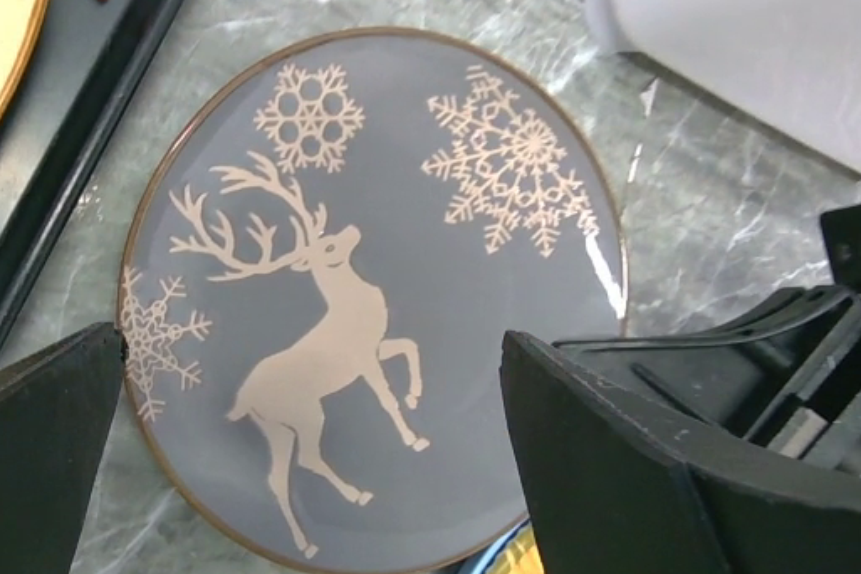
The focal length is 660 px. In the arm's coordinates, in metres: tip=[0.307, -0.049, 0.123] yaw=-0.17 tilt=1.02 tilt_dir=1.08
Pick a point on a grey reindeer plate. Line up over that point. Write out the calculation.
Grey reindeer plate: pixel (378, 202)
Where the gripper would land: (199, 326)
Gap right in the picture ≈ 0.072 m
Gap up in the picture ≈ 0.050 m
Picture right, in the arm's axes = (cos(yaw), sin(yaw)) = (cos(-0.17), sin(-0.17)) = (0.986, -0.169)
Picture up, in the arm's axes = (-sin(yaw), cos(yaw)) = (0.169, 0.986)
Move = gap right × picture right + gap up × picture up = 0.072 × (0.986, -0.169) + 0.050 × (0.169, 0.986) = (0.079, 0.037) m
New position = tip + move = (0.307, -0.049) + (0.079, 0.037) = (0.386, -0.012) m
Length of the move = √(0.079² + 0.037²) = 0.087 m
Lined up to begin with (within 0.02 m)? 0.087 ≥ 0.02, so no
